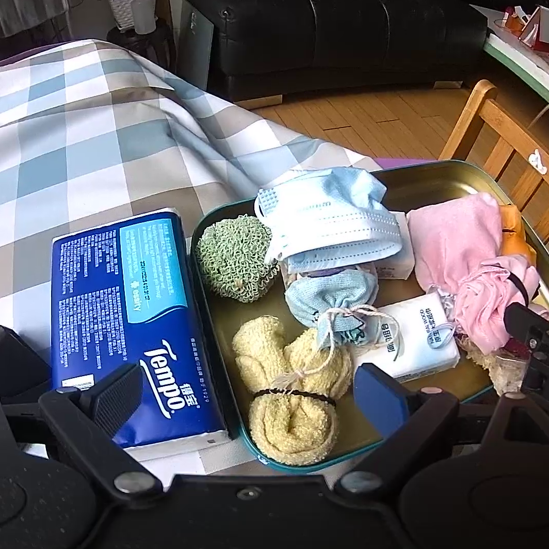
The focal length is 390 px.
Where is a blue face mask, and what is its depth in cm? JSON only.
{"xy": [327, 218], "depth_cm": 20.1}
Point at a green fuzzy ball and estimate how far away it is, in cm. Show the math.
Location: (233, 246)
Edge pixels: (228, 219), (247, 302)
Size in pixels = √((247 − 228)² + (302 − 219)²) = 85 px
Actual size ≈ 6.0 cm
Depth = focal length × actual size / size in pixels = 390 × 6.0 / 85 = 27.5 cm
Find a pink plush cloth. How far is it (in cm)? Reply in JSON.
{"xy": [453, 235], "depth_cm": 25.7}
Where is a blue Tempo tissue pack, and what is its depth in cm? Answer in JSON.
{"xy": [121, 290], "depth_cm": 22.7}
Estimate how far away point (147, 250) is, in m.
0.244
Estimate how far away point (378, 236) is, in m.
0.198
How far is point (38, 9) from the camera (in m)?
0.602
